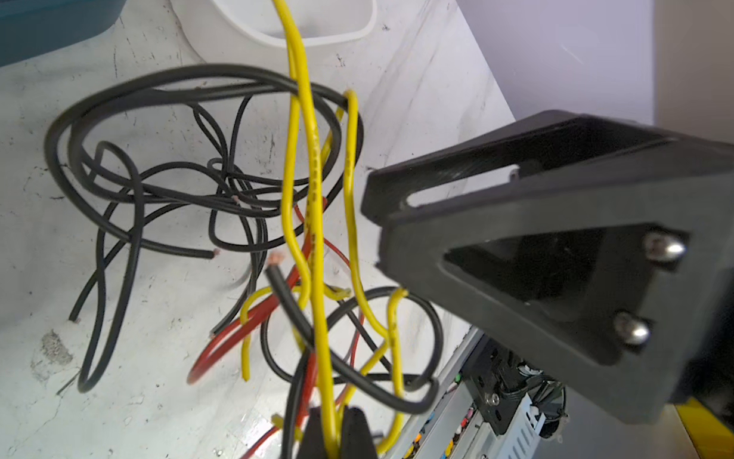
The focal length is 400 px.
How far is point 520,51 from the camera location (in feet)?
2.067

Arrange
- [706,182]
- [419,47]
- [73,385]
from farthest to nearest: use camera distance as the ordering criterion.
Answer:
[419,47] → [73,385] → [706,182]

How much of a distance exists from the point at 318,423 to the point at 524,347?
0.058 metres

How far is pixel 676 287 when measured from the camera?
0.100m

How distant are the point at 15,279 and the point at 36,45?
116 millimetres

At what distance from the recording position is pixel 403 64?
45.3 cm

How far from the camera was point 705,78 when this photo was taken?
4.79 inches

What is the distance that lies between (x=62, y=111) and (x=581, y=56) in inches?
24.80

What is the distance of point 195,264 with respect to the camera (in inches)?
9.94

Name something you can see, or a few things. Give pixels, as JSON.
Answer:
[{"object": "yellow cable", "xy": [315, 163]}]

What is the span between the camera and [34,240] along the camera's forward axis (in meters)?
0.200

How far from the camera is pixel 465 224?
10.3cm

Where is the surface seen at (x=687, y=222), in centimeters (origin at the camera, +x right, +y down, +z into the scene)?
(7.0, -0.2, 9.4)

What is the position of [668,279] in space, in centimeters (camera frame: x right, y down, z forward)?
(7.0, 1.0, 10.0)

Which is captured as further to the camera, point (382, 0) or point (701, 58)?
point (382, 0)

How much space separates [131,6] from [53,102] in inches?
3.52

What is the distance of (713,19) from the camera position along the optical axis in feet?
0.366

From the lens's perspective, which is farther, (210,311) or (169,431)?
(210,311)
